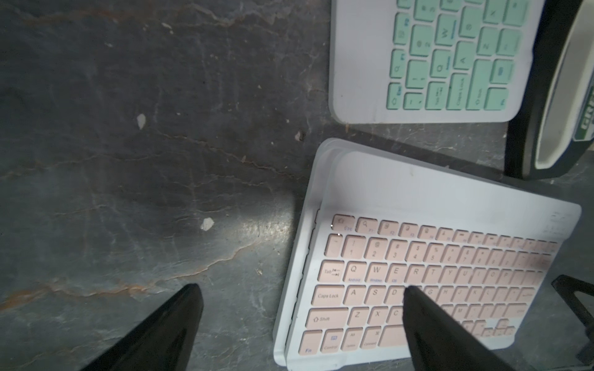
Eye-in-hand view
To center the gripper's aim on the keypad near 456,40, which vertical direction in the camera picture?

up

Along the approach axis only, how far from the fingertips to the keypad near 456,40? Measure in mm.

89 millimetres

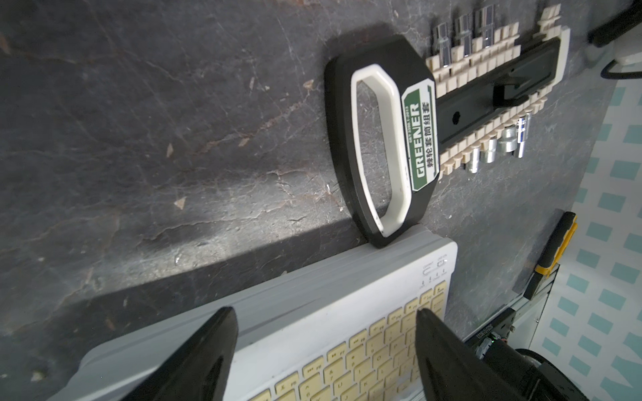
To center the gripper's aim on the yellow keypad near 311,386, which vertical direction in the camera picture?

down

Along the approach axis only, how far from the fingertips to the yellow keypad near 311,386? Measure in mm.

12 millimetres

